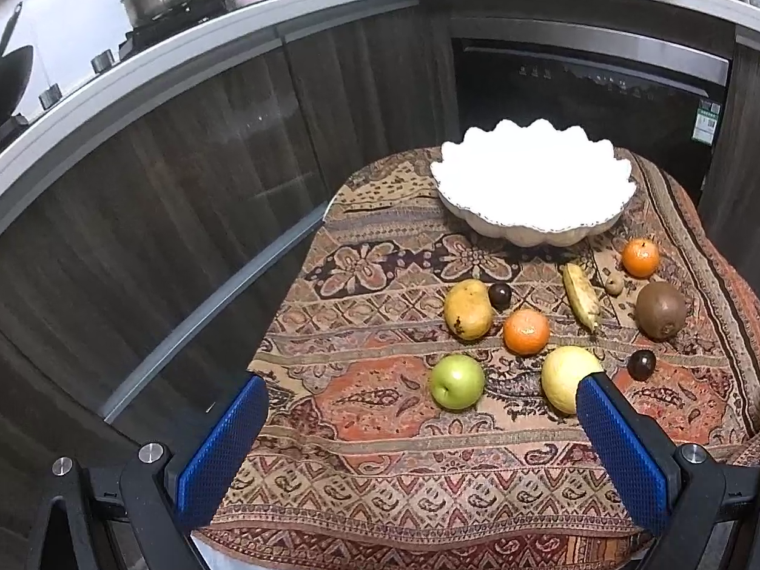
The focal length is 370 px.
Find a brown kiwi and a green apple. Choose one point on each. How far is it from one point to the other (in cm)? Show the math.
Brown kiwi: pixel (660, 310), depth ~ 31.4 cm
Green apple: pixel (457, 381), depth ~ 30.1 cm
Offset in the image plane ~ 21.4 cm
Depth offset = 31.4 - 30.1 = 1.3 cm
Straight-line distance = sqrt(offset in the image plane**2 + depth offset**2) = sqrt(21.4**2 + 1.3**2) = 21.4 cm
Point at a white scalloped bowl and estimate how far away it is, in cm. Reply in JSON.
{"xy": [533, 181], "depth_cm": 55.4}
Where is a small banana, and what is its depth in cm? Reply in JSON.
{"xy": [581, 295], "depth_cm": 36.7}
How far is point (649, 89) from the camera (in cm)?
54.1
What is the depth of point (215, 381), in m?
0.59
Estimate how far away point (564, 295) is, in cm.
40.1
